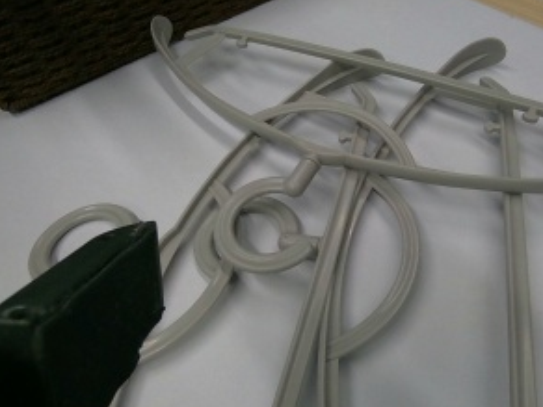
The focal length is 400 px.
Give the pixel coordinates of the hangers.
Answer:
[304, 171]

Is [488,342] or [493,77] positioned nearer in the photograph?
[488,342]

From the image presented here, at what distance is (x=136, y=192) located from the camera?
0.288 meters

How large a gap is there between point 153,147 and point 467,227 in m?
0.229

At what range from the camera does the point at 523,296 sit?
0.635 ft

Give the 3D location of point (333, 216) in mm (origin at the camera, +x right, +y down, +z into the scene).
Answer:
(38, 8, 238)

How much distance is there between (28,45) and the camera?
0.331 m

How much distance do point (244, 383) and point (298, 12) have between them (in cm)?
35.6

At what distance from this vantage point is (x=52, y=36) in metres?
0.337

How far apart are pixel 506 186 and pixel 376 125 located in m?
0.091

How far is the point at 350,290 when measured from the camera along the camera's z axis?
221mm

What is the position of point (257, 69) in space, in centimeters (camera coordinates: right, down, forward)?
(-1.1, -11.8, 35.8)

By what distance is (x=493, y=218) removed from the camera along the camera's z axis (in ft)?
0.773

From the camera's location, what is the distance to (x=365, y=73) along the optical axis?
1.060 ft

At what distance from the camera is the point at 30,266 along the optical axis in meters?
0.259

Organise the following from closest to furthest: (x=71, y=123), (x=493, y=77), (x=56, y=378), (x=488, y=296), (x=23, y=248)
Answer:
(x=56, y=378), (x=488, y=296), (x=23, y=248), (x=493, y=77), (x=71, y=123)

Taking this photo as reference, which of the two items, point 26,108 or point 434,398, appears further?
point 26,108

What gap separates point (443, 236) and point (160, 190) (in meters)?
0.188
